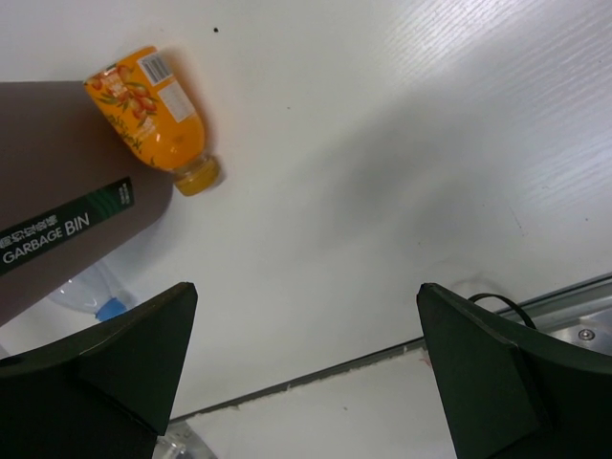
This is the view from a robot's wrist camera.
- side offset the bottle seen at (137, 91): left by 12 cm
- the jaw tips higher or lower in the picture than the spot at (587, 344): higher
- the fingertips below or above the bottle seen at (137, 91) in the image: below
